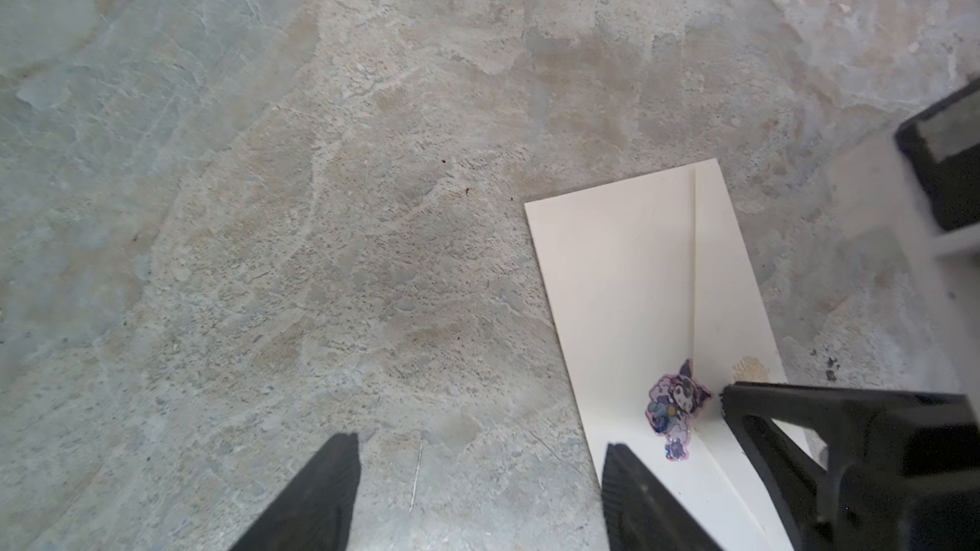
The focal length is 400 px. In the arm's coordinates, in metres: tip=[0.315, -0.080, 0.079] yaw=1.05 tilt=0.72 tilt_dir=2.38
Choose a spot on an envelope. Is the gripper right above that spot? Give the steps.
Envelope: pixel (622, 276)
Spot straight below the gripper: (437, 400)
Gap right in the image ≈ 0.086 m
Gap up in the image ≈ 0.048 m
Image right, in the arm's axes = (cos(yaw), sin(yaw)) = (cos(1.05), sin(1.05)) = (0.498, 0.867)
Image up, in the arm's axes = (-sin(yaw), cos(yaw)) = (-0.867, 0.498)
Move = gap right × image right + gap up × image up = 0.086 × (0.498, 0.867) + 0.048 × (-0.867, 0.498) = (0.001, 0.098) m
Target = tip + move = (0.315, -0.080) + (0.001, 0.098) = (0.316, 0.018) m
Distance to move = √(0.001² + 0.098²) = 0.098 m
Lined up (within 0.02 m)? 0.098 ≥ 0.02, so no
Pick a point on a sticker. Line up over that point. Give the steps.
Sticker: pixel (675, 401)
Spot straight below the gripper: (437, 400)
Gap right in the image ≈ 0.109 m
Gap up in the image ≈ -0.005 m
Image right, in the arm's axes = (cos(yaw), sin(yaw)) = (cos(1.05), sin(1.05)) = (0.498, 0.867)
Image up, in the arm's axes = (-sin(yaw), cos(yaw)) = (-0.867, 0.498)
Move = gap right × image right + gap up × image up = 0.109 × (0.498, 0.867) + (-0.005) × (-0.867, 0.498) = (0.059, 0.092) m
Target = tip + move = (0.315, -0.080) + (0.059, 0.092) = (0.374, 0.012) m
Distance to move = √(0.059² + 0.092²) = 0.109 m
Lined up to begin with (within 0.02 m)? 0.109 ≥ 0.02, so no
